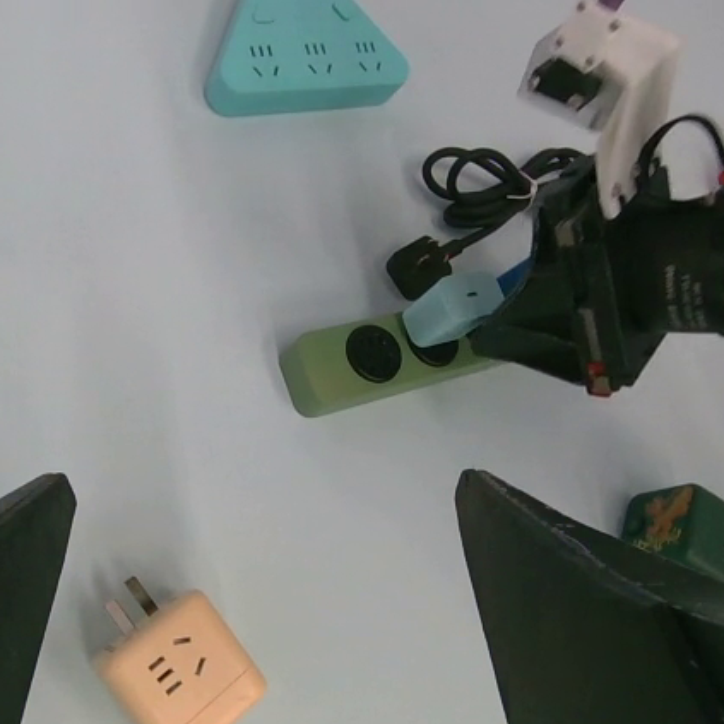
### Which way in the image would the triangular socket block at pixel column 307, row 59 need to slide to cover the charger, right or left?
Right.

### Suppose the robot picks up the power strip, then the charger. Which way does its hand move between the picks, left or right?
Right.

